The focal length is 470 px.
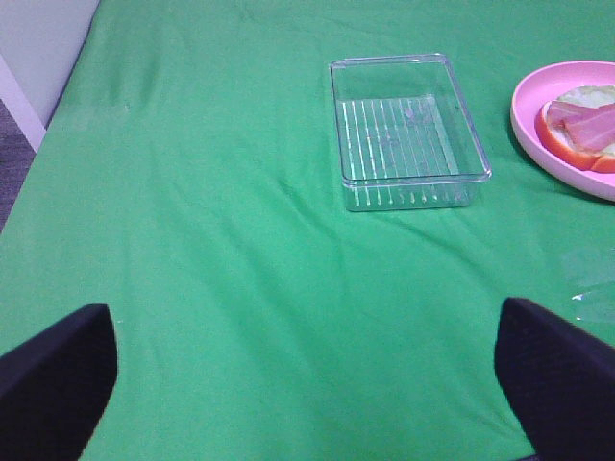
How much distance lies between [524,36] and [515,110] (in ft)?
0.679

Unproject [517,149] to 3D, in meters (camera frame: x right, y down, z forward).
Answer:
(0.225, -0.064, 0.507)

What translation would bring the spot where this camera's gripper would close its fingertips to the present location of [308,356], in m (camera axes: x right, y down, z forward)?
(0.003, 0.082, 0.245)

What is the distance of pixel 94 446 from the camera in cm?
33.1

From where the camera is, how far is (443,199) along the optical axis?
452mm

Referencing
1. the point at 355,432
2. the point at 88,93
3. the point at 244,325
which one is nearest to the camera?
the point at 355,432

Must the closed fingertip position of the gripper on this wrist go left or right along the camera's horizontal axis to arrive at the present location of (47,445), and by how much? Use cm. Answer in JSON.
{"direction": "left", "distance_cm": 4.9}

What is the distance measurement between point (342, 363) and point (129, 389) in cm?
16.0

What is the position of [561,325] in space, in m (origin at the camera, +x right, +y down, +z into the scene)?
(0.055, 0.025, 0.102)

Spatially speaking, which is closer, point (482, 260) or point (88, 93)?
point (482, 260)

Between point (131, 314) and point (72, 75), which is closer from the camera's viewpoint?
point (131, 314)

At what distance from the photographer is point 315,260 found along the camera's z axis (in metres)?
0.422

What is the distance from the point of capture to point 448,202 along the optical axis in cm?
45.4

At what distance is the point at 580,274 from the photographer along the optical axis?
1.337ft

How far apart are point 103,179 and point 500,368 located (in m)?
0.460

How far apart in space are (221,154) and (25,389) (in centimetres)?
44.2

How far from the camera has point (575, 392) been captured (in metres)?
0.091

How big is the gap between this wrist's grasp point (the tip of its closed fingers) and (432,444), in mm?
256

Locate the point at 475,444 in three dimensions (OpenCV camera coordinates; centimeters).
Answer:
(11.5, 15.9, 32.4)

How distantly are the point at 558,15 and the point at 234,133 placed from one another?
1.620 ft

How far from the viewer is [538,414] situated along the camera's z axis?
0.104 m

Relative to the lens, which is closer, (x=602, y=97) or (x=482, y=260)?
(x=482, y=260)

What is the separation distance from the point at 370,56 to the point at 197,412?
0.477m

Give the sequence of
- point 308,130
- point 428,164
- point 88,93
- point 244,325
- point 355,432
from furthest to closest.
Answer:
1. point 88,93
2. point 308,130
3. point 428,164
4. point 244,325
5. point 355,432

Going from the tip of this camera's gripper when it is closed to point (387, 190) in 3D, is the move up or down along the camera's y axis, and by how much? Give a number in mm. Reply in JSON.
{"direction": "up", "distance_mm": 49}

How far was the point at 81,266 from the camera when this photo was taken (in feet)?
1.395

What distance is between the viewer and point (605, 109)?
49.1cm
